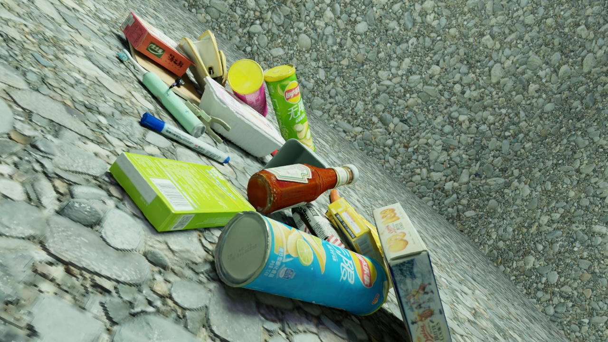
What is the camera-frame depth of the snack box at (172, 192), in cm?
46.4
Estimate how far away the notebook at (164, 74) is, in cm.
87.5
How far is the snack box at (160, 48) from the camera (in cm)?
85.9
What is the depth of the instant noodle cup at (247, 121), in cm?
82.4
